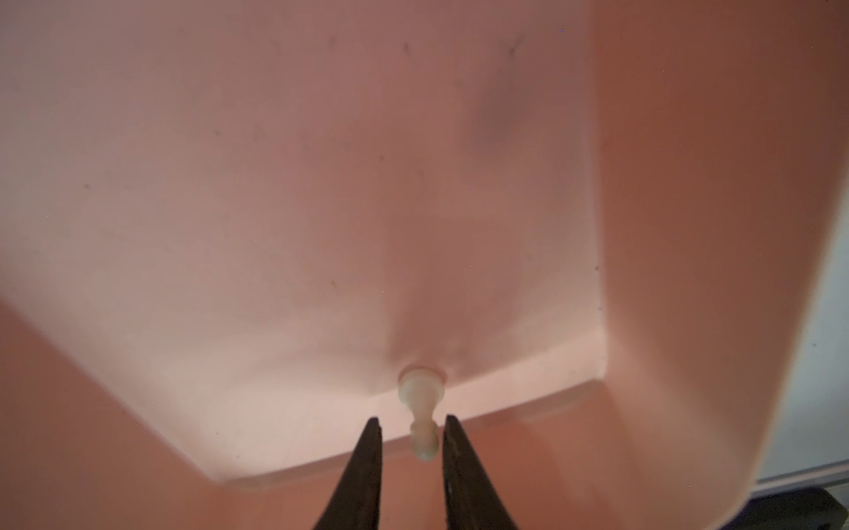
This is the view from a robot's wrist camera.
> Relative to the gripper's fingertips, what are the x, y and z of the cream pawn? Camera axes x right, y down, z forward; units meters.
(0.005, -0.010, 0.004)
